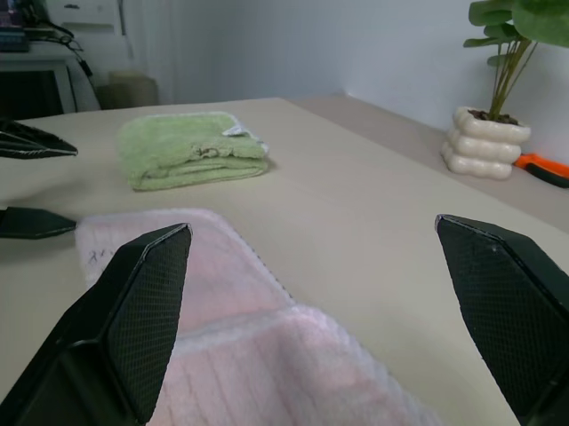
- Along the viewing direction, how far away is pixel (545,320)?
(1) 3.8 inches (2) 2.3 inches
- (2) 2.3 inches
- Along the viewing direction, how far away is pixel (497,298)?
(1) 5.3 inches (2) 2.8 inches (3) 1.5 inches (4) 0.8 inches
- (2) 2.8 inches
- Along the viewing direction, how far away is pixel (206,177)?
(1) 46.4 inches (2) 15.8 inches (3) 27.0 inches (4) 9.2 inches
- (2) 15.8 inches
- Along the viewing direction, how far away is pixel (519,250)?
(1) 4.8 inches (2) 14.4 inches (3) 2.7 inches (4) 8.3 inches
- (3) 2.7 inches
